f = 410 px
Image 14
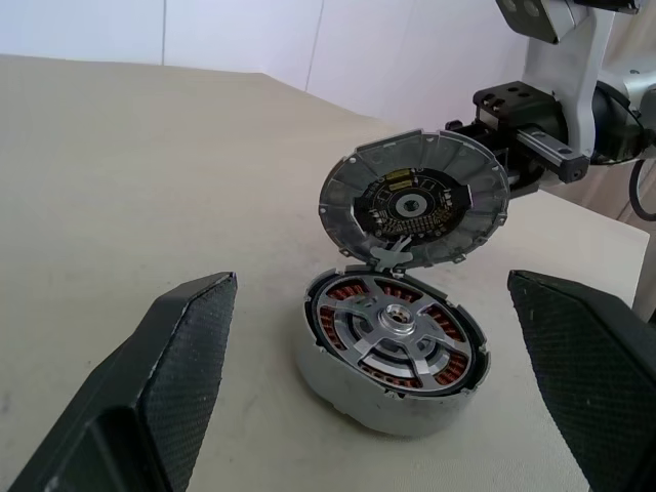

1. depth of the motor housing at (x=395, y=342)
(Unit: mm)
185 mm.
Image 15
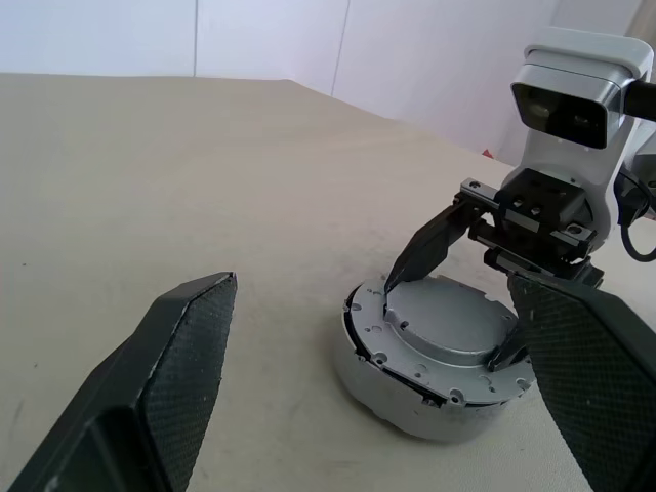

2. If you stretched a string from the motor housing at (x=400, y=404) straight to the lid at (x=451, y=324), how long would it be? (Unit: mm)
45 mm.
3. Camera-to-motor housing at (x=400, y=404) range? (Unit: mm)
174 mm.
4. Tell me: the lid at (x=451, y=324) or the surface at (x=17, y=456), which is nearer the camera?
The surface at (x=17, y=456).
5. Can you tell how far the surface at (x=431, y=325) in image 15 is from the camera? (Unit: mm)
189 mm.
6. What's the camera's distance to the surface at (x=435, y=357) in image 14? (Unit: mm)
183 mm.
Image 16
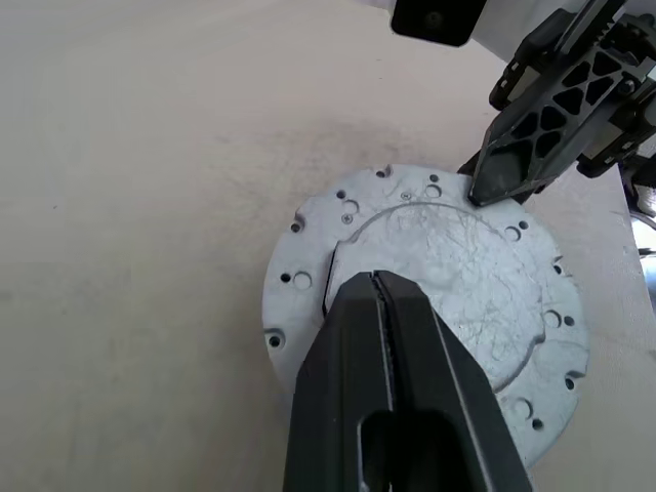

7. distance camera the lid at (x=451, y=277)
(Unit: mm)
118 mm.
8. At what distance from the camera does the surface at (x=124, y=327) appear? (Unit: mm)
143 mm.
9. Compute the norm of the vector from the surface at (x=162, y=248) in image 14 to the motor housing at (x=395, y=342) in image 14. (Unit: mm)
155 mm.
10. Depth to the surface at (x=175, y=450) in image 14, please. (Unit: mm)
67 mm.
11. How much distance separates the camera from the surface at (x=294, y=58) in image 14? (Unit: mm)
822 mm.
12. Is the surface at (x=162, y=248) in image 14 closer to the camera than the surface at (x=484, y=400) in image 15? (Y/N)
N.
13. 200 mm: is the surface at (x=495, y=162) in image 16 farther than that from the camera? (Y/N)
N.
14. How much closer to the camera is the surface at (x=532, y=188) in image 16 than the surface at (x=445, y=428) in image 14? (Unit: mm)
52 mm.
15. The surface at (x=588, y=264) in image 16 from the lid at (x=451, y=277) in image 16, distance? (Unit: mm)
123 mm.
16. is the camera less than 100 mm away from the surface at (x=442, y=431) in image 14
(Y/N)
N.
